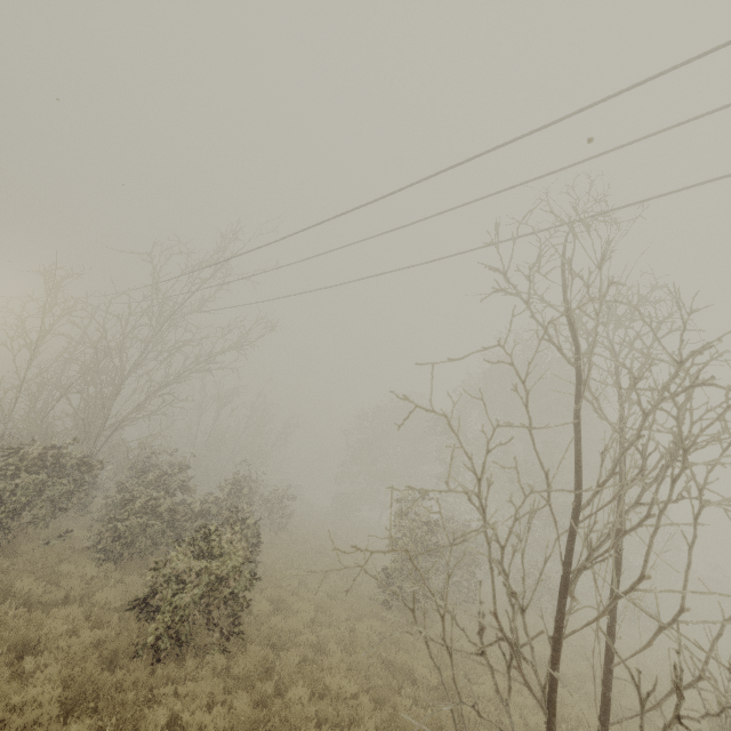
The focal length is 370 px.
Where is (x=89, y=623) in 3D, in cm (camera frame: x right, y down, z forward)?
(-568, 531, 753)

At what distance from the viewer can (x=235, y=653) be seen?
730cm

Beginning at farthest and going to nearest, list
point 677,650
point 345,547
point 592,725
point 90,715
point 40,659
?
point 345,547 → point 592,725 → point 40,659 → point 90,715 → point 677,650

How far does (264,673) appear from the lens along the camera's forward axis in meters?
7.79

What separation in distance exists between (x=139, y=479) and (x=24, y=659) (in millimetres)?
8881

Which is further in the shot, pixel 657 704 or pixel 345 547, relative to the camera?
pixel 345 547

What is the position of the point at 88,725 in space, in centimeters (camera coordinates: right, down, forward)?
(-394, 512, 520)

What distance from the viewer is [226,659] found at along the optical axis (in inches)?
277

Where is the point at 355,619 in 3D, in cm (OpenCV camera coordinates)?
(-31, 802, 1154)

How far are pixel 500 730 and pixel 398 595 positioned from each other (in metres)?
1.76

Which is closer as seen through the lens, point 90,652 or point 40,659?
point 40,659

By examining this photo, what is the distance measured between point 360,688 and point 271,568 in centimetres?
820

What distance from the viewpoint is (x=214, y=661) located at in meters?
7.43

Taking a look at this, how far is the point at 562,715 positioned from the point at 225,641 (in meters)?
8.20

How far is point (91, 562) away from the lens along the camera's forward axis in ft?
33.2

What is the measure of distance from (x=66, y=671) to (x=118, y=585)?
4454 millimetres

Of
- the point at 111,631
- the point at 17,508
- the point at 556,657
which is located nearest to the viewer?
the point at 556,657

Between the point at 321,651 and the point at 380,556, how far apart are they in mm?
14378

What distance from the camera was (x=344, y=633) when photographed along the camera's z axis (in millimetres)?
9984

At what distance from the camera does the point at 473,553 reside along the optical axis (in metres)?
16.9

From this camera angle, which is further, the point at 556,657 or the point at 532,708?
the point at 532,708

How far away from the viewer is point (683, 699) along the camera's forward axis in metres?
2.95
